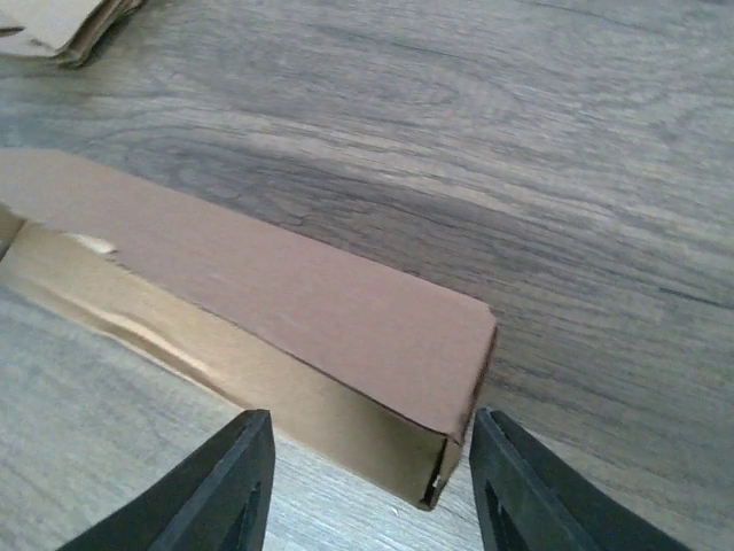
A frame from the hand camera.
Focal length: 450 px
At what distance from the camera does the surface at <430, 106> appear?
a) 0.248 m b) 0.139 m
a
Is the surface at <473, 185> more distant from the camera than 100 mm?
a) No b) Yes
b
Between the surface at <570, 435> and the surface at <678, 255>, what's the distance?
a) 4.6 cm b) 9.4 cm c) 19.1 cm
b
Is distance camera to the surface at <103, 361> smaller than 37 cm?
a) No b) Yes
b
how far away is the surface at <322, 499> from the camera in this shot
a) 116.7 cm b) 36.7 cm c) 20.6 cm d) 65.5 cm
c
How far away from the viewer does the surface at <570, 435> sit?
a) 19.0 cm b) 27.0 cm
a
